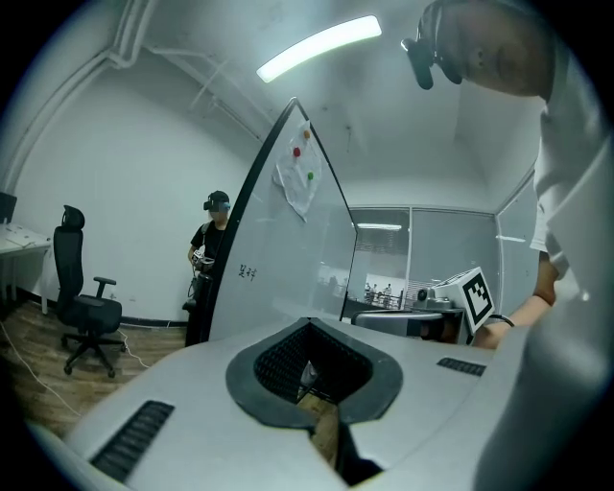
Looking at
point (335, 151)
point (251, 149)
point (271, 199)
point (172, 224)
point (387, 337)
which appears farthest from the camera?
point (335, 151)

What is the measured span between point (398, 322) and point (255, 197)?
33.0cm

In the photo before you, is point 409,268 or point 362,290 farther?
point 362,290

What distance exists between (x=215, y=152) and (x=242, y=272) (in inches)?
95.41

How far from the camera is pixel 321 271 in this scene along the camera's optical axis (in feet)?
2.214

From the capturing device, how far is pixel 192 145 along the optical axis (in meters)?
1.445

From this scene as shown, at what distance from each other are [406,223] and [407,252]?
398mm

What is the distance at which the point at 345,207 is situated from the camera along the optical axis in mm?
918

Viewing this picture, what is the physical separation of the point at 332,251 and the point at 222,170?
86.83 inches

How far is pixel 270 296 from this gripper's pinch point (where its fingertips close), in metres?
0.299

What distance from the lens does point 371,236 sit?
1.937 meters

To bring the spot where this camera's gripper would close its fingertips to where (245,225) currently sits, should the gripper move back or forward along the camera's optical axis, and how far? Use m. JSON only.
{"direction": "forward", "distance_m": 0.175}

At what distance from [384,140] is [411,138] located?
0.459m

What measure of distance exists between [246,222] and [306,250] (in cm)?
27.6

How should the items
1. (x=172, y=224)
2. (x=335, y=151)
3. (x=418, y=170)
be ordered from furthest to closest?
(x=335, y=151), (x=418, y=170), (x=172, y=224)

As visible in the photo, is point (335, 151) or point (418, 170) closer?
point (418, 170)

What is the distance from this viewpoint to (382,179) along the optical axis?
202.6cm

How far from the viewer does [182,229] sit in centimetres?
158.6

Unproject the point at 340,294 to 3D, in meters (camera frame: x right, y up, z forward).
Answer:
(0.252, -0.368, 1.055)

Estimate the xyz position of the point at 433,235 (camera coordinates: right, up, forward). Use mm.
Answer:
(1622, 144, 1514)

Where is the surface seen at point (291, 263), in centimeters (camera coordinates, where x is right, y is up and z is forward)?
(-4.9, -5.2, 44.8)

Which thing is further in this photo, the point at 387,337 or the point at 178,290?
the point at 178,290

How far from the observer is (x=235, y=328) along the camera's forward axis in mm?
282

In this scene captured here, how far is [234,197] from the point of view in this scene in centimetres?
216.2

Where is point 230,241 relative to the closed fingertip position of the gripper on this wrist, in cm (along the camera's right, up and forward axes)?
(-15.4, 6.4, 14.9)

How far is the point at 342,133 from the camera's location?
2.117 metres

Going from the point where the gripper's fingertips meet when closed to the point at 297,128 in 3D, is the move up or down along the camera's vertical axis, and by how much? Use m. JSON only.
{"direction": "up", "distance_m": 0.430}
